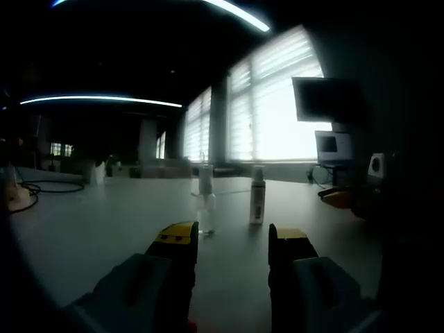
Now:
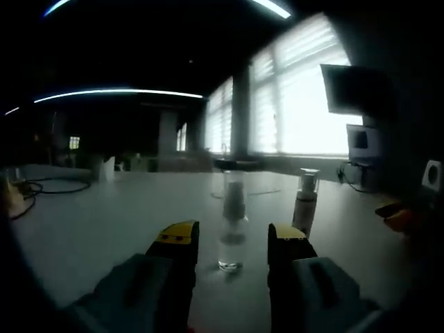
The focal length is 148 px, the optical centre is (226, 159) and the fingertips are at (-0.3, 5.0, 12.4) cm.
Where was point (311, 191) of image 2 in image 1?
[260, 179]
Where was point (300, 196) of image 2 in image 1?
[253, 184]
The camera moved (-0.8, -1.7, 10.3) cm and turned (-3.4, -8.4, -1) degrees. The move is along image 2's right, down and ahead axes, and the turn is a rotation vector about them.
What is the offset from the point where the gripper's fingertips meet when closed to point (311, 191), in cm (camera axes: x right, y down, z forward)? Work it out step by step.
Match in image 1: (260, 179)
Lens distortion: too large to triangulate
Depth by eye ≈ 17.3 cm
Right of the camera ≈ 11.6 cm
Down from the camera ≈ 4.3 cm
Offset = (right, down, depth) − fingertips = (11.6, 4.3, 17.3) − (-0.3, 5.0, 12.4) = (11.9, -0.7, 4.9) cm
Between the fingers? no
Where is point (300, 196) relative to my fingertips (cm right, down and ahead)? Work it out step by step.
Match in image 1: (253, 184)
Lens distortion: too large to triangulate
Depth by eye ≈ 18.1 cm
Right of the camera ≈ 10.2 cm
Down from the camera ≈ 5.1 cm
Offset = (right, down, depth) − fingertips = (10.2, 5.1, 18.1) − (-0.3, 5.0, 12.4) = (10.5, 0.1, 5.7) cm
Between the fingers? no
